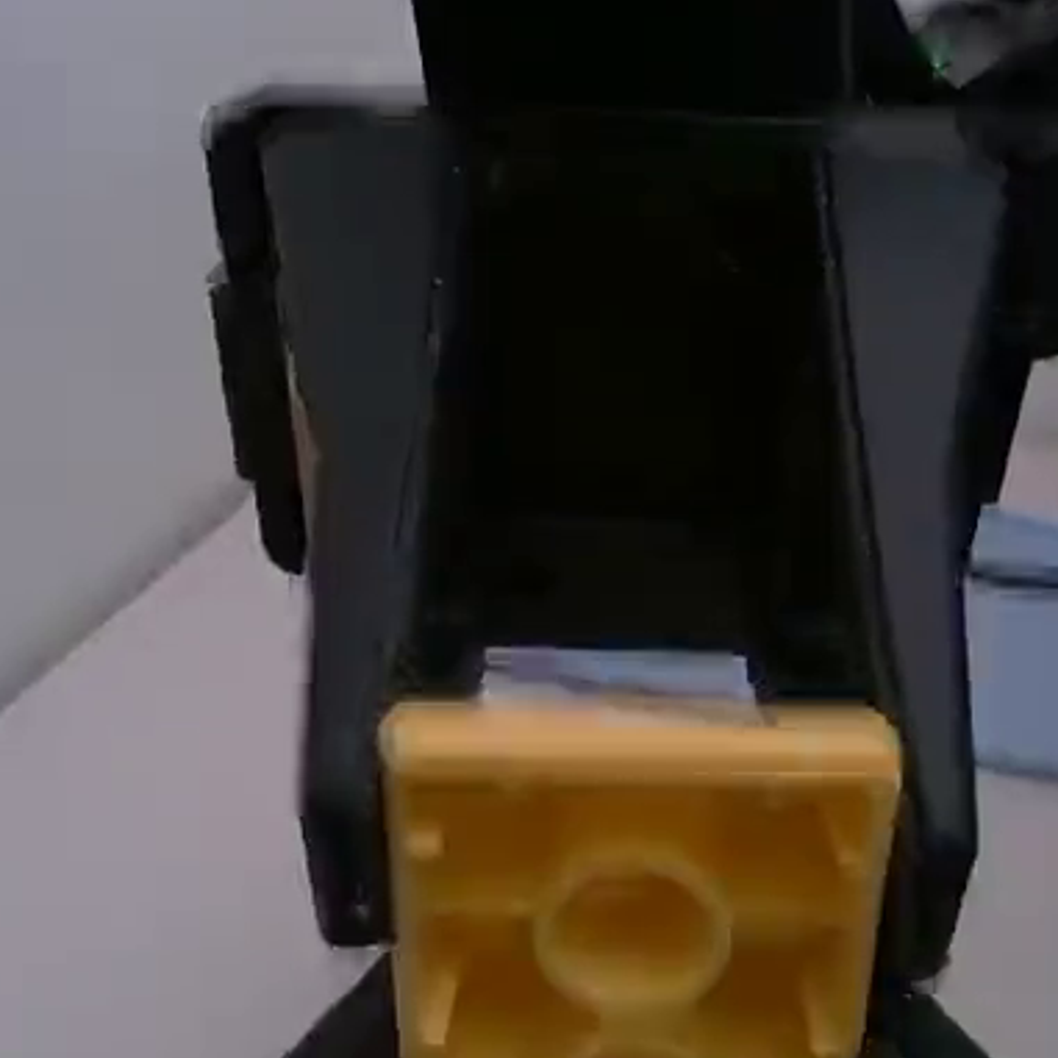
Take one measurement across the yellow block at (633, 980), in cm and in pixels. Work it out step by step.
True size ≈ 3.1 cm
Opposite edges: (395, 980), (870, 980)
Size in pixels = 870 − 395 = 475 px
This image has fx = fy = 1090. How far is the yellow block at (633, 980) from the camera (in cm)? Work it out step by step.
Depth = focal length × true size ÷ size in pixels = 1090 × 3.1 ÷ 475 = 7.1 cm
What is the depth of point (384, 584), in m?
0.076
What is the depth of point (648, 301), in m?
0.122
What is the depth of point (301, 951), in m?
0.408
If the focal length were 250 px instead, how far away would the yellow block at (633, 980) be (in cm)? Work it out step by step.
Depth = focal length × true size ÷ size in pixels = 250 × 3.1 ÷ 475 = 1.6 cm
